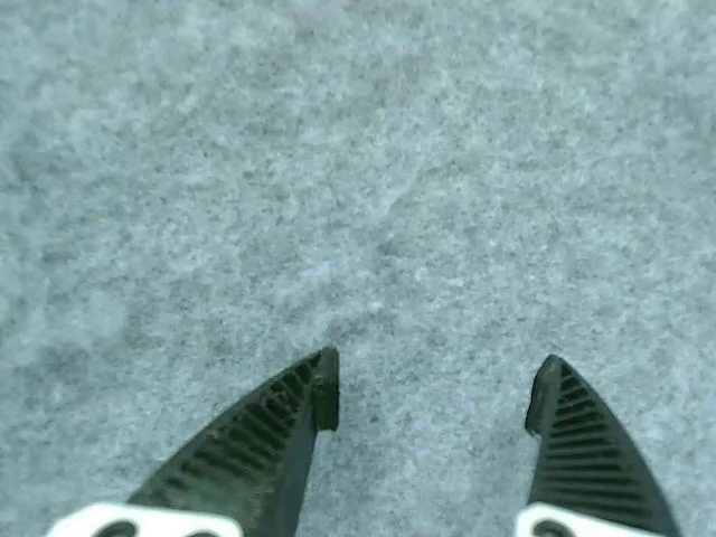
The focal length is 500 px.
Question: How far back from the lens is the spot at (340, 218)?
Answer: 127mm.

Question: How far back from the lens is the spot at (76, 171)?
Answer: 122mm.

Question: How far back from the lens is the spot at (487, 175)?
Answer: 130mm.

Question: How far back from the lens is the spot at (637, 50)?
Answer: 134mm.

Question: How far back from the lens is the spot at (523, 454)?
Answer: 128mm.

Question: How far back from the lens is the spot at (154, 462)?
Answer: 122mm.

